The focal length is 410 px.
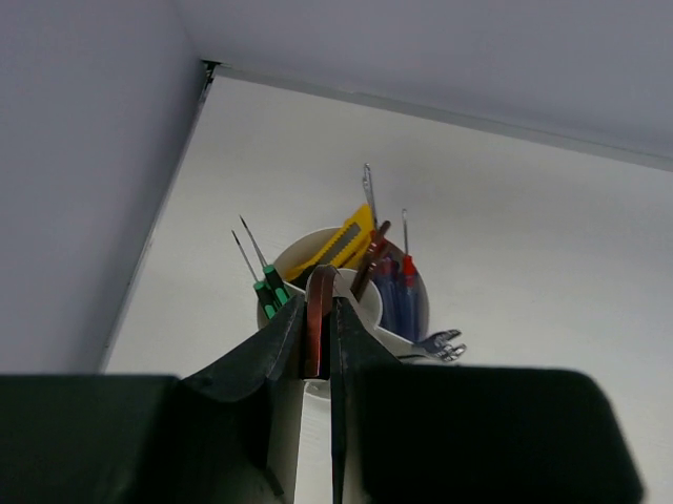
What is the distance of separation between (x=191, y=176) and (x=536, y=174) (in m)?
0.401

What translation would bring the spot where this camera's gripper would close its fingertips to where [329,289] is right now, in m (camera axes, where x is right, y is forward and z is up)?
(0.005, -0.021, 0.007)

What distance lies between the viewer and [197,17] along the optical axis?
0.467 m

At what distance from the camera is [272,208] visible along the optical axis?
18.51 inches

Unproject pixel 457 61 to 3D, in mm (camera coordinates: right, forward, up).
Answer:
(130, 423, 205)

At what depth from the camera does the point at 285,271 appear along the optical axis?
1.208 feet

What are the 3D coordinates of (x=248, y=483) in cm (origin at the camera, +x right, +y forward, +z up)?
(-1.4, 6.6, -3.7)

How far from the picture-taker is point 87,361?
0.463 metres

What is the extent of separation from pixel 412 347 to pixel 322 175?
0.770ft

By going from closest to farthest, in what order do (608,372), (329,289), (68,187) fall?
(329,289), (68,187), (608,372)

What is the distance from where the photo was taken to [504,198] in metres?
0.462

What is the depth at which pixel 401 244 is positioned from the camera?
0.453 meters

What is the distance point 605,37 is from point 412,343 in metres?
0.315

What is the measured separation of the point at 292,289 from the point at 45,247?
23.2 cm

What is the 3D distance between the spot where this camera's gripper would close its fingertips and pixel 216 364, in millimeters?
65

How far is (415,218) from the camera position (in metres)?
0.461

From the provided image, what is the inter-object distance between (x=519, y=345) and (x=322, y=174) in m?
0.284

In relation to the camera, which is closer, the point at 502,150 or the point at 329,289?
the point at 329,289

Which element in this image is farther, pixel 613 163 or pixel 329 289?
pixel 613 163

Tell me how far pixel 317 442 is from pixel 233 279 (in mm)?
190

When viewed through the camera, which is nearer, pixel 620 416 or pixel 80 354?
pixel 620 416

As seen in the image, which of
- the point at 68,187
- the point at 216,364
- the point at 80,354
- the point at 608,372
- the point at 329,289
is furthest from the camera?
the point at 80,354

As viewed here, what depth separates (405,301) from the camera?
1.146ft

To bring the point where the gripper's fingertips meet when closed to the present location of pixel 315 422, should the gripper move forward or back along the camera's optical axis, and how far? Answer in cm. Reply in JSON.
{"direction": "forward", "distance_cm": 26.2}

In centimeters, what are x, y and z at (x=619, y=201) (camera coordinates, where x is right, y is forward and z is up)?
(32.4, 45.7, 6.5)

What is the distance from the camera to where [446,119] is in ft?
1.617

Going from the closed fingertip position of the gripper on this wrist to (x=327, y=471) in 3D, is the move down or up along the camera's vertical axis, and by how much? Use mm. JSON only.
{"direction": "down", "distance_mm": 192}
